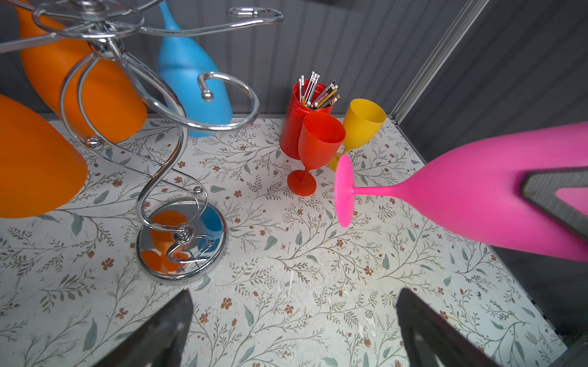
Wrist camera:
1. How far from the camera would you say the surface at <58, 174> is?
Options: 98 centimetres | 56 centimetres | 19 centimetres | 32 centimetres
19 centimetres
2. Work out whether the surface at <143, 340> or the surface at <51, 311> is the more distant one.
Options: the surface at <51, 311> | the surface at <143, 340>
the surface at <51, 311>
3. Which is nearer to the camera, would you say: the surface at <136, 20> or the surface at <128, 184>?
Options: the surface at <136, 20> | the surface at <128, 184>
the surface at <136, 20>
